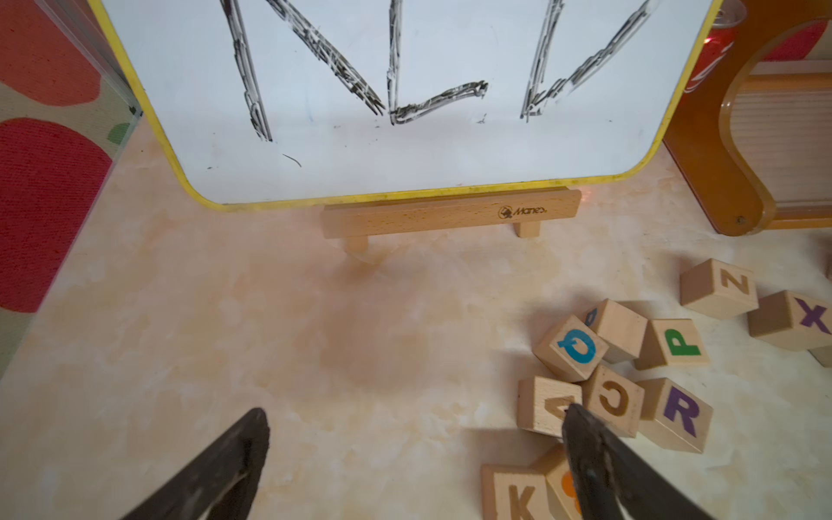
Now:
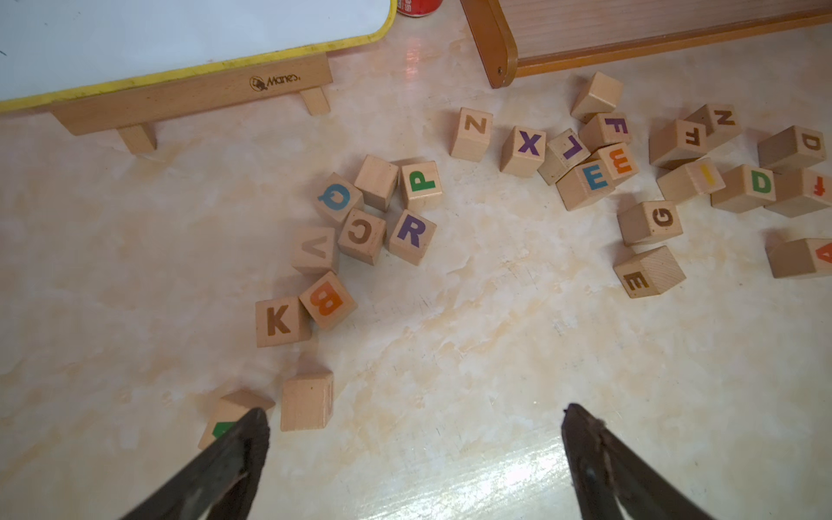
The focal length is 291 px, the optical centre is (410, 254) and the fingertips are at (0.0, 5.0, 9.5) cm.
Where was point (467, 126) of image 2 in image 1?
[724, 282]
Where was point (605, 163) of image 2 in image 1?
out of view
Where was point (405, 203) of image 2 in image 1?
[647, 361]
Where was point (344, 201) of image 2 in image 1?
[590, 353]
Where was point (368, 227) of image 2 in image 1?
[624, 395]
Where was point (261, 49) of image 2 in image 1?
[505, 179]
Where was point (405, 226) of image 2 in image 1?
[671, 403]
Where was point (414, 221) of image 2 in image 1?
[682, 397]
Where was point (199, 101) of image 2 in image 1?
[445, 221]
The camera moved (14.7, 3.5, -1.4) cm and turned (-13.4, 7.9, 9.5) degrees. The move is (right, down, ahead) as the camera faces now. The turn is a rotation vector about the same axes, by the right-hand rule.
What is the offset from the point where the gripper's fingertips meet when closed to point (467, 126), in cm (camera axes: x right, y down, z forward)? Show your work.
In image 1: (724, 282)
Lens distortion: small
Corrected for the turn = (724, 282) rotated by (13.4, -7.9, -9.5) degrees = (649, 170)
Shift in x = 649 - 467 = 182 px
Pixels from centre = 649 - 410 = 239 px
Depth = (focal length * move right - pixels from centre * move ahead) / shift = (291 * 14.7 - 239 * (-1.4)) / 182 = (4277.7 - (-334.6)) / 182 = 4612.3 / 182 = 25.3 cm
Right of the camera ~ 5.0 cm
Down from the camera ~ -10.5 cm
From the fingertips = (right, down, depth) - fingertips = (5.0, -10.5, 25.3) - (0.0, 5.0, 9.5) = (5.0, -15.5, 15.8) cm
Between the fingers? no
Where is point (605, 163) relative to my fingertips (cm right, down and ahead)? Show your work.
In image 1: out of view, so can't triangulate
Depth ~ 25.5 cm
Right of the camera ~ 17.1 cm
Down from the camera ~ -7.5 cm
From the fingertips = (right, down, depth) - fingertips = (17.1, -7.5, 25.5) - (0.0, 5.0, 9.5) = (17.1, -12.5, 16.0) cm
Between the fingers? no
